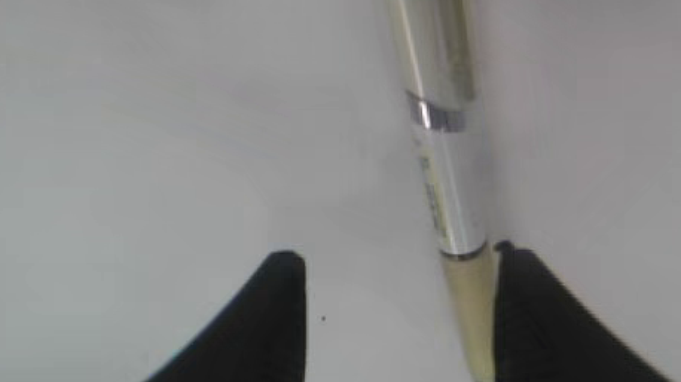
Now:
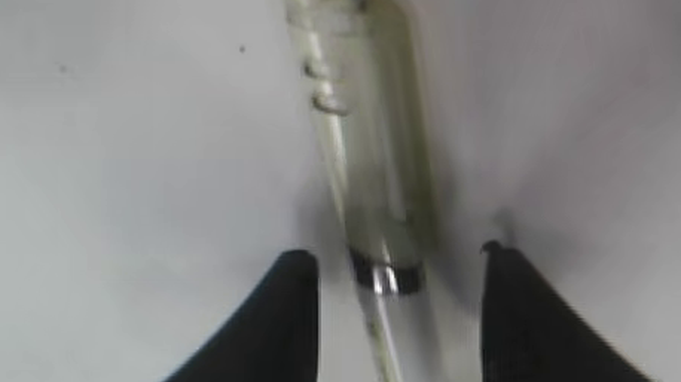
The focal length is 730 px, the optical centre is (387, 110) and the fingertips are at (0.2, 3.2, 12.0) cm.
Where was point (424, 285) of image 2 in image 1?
[463, 129]
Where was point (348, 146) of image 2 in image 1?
[410, 11]
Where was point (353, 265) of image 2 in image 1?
[409, 106]
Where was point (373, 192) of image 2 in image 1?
[427, 48]
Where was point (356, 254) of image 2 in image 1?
[411, 97]
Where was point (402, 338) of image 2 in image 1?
[448, 167]
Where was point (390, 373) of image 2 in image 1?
[439, 198]
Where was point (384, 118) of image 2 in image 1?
out of view
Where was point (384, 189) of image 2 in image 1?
[435, 47]
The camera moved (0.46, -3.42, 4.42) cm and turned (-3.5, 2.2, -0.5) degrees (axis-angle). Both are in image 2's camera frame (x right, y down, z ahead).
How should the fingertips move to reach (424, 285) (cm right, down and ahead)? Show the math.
Same point in image 1: (463, 129)
Lens distortion: small
With the camera's turn undone = (463, 129) rotated by (3.5, -2.2, 0.5) degrees = (435, 85)
Disparity in y = 85 - 285 = -200 px
Pixels from centre = 85 - 110 = -25 px
Depth = (focal length · move down - pixels from centre · move ahead) / disparity = (730 · (-3.42) - (-25) · 4.42) / (-200) = (-2496.6 - (-110.5)) / (-200) = -2386.1 / (-200) = 11.9 cm
Right of the camera = (x - centre x) · depth / focal length = (424 - 387) · 11.9 / 730 = 0.6 cm
Down from the camera = (y - centre y) · depth / focal length = (285 - 110) · 11.9 / 730 = 2.9 cm
Offset = (right, down, depth) - fingertips = (0.6, 2.9, 11.9) - (0.2, 3.2, 12.0) = (0.4, -0.3, -0.1) cm
Would the fingertips close on that exact spot? yes
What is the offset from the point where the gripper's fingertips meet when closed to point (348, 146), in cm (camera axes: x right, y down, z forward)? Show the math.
Same point in image 1: (410, 11)
Lens distortion: small
With the camera's turn undone = (410, 11) rotated by (3.5, -2.2, 0.5) degrees = (383, -35)
Disparity in y = -35 - 146 = -181 px
Pixels from centre = -35 - 110 = -145 px
Depth = (focal length · move down - pixels from centre · move ahead) / disparity = (730 · (-3.42) - (-145) · 4.42) / (-181) = (-2496.6 - (-640.9)) / (-181) = -1855.7 / (-181) = 10.3 cm
Right of the camera = (x - centre x) · depth / focal length = (348 - 387) · 10.3 / 730 = -0.6 cm
Down from the camera = (y - centre y) · depth / focal length = (146 - 110) · 10.3 / 730 = 0.5 cm
Offset = (right, down, depth) - fingertips = (-0.6, 0.5, 10.3) - (0.2, 3.2, 12.0) = (-0.8, -2.7, -1.7) cm
Would the fingertips close on that exact spot? no
